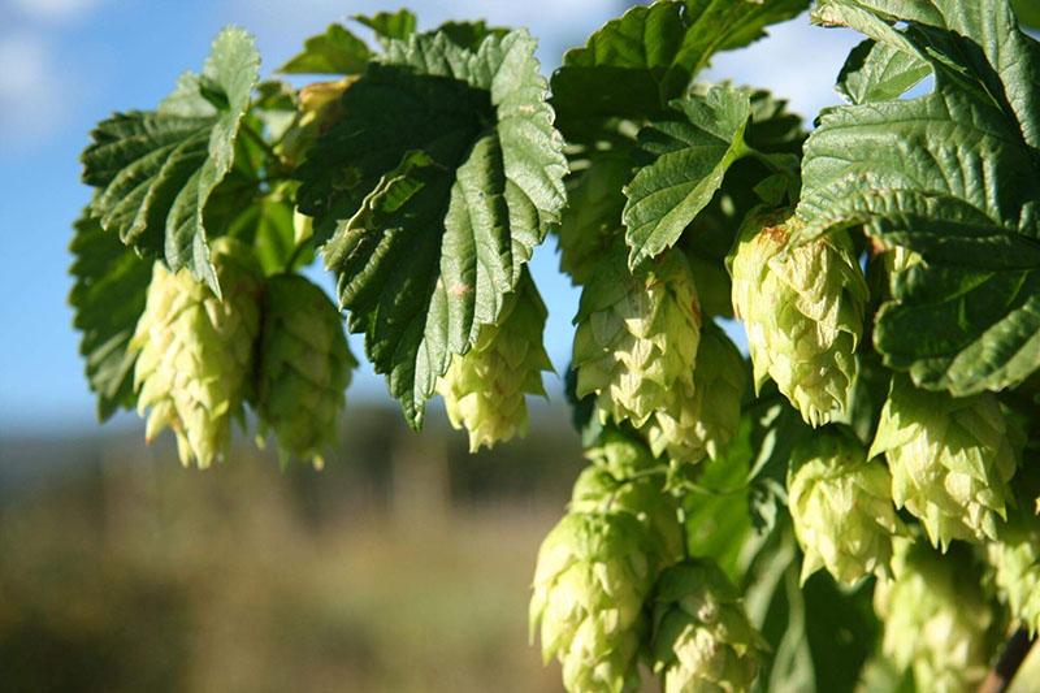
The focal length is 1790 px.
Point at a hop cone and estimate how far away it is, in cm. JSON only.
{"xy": [198, 353], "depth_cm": 37.7}
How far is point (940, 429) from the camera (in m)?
0.33
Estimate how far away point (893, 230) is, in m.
0.29
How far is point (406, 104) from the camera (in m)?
0.37
